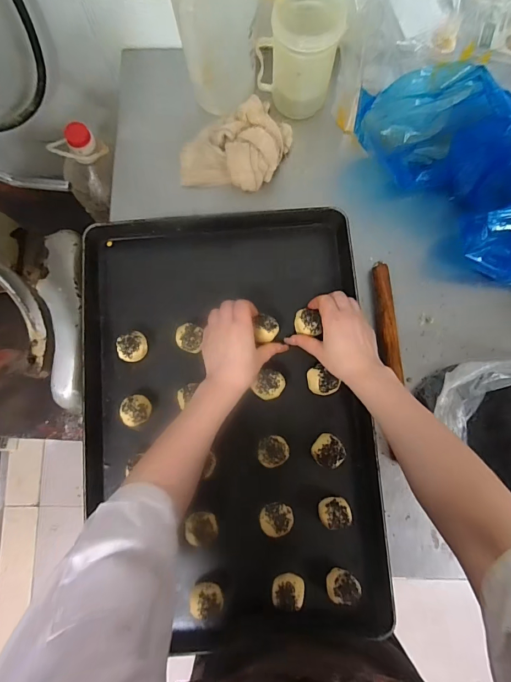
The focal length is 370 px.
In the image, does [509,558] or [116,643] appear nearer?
[116,643]

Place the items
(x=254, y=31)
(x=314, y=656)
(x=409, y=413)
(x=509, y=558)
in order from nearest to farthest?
(x=509, y=558)
(x=409, y=413)
(x=314, y=656)
(x=254, y=31)

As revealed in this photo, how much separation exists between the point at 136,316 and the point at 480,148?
0.55 meters

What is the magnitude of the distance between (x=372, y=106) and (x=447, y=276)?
26.5cm

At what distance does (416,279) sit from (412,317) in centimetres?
6.1

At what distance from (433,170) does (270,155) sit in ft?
0.82

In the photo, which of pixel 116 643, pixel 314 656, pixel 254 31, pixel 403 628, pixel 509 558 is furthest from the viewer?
pixel 403 628

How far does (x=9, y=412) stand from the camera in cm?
87.6

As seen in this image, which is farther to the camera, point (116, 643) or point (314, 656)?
point (314, 656)

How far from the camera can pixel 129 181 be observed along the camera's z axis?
0.62 meters

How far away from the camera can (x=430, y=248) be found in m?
0.58

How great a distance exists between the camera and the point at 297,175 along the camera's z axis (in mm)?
638

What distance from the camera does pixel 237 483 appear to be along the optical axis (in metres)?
0.53

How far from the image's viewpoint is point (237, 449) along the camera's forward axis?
1.765 feet

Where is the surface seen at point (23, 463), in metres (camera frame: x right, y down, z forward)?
(-0.808, 0.433, 1.245)

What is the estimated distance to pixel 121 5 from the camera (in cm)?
62.1

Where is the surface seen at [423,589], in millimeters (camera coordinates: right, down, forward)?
(313, 465, 653)

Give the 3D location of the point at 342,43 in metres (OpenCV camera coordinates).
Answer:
(0.129, -0.435, 0.575)

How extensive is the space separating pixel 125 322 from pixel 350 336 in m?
0.34

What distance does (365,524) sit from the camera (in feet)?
1.60

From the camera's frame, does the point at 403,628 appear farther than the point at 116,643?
Yes

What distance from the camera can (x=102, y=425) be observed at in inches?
20.70

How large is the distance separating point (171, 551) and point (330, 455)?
0.24m
